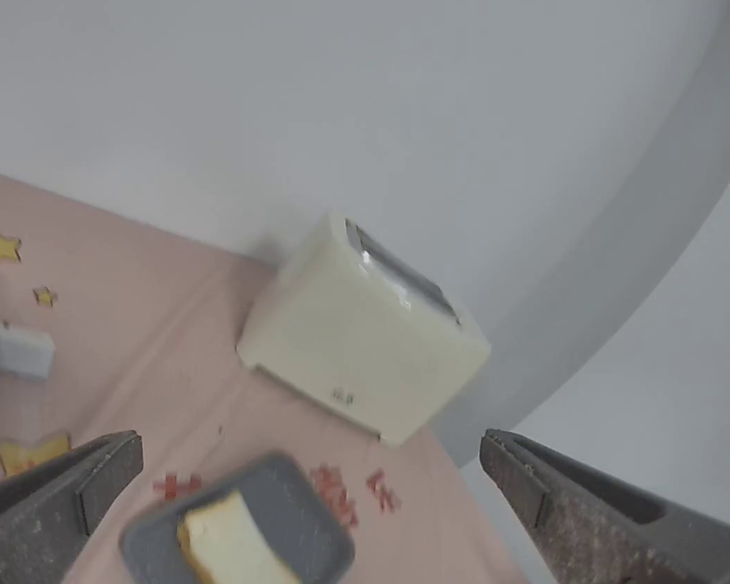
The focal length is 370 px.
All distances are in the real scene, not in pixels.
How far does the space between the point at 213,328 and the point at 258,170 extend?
0.674ft

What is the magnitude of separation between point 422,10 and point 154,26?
31.9cm

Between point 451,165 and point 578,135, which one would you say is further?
point 578,135

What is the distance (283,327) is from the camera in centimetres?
33.6

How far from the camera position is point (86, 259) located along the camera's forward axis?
0.289 m

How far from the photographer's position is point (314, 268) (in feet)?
1.058

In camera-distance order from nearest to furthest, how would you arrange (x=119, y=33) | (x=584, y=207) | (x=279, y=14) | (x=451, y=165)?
(x=119, y=33)
(x=279, y=14)
(x=451, y=165)
(x=584, y=207)

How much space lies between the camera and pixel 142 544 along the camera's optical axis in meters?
0.163

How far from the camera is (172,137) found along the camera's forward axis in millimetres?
346

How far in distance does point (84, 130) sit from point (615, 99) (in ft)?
3.226

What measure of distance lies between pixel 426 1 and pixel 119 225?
1.537ft

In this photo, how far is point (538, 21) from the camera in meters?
0.475

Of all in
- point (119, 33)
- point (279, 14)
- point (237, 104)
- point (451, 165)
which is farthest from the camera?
point (451, 165)

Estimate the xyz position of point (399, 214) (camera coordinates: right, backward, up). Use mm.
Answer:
(60, -604, 128)

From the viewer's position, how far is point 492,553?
1.304 ft

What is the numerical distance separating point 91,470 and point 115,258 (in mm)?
328

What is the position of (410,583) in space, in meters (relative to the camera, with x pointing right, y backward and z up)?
(0.049, -0.286, -0.262)

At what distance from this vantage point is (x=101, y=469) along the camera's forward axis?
7.0 centimetres

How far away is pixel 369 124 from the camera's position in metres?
0.465

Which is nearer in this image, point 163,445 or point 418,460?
point 163,445

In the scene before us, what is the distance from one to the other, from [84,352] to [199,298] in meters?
0.160

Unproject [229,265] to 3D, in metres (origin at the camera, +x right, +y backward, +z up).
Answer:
(-0.183, -0.474, 0.035)

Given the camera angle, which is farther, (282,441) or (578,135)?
(578,135)
